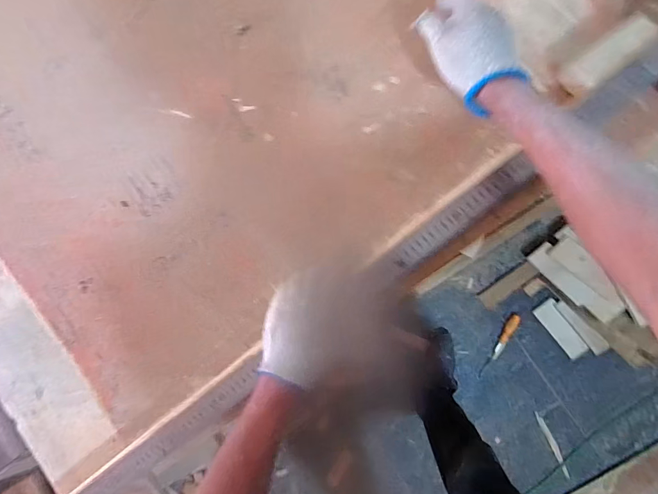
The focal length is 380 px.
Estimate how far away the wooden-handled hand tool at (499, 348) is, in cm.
128.7
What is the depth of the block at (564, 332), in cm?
123.1
